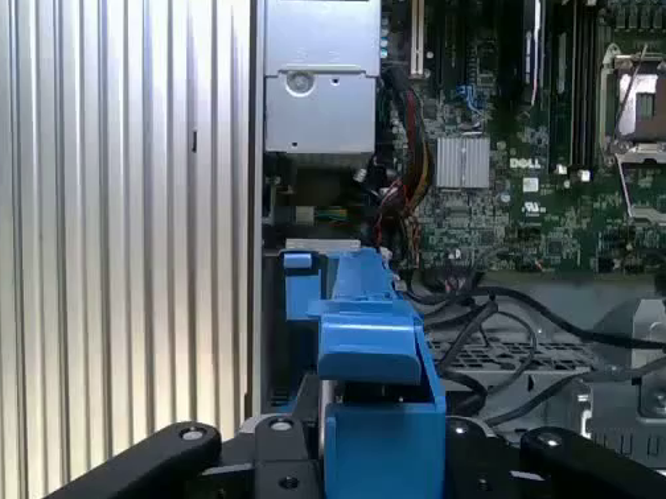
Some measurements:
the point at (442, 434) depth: 10.3 cm
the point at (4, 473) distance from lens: 46.6 cm
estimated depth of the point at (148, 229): 46.2 cm
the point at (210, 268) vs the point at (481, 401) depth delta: 9.0 cm
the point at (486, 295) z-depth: 45.8 cm
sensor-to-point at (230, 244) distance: 46.5 cm
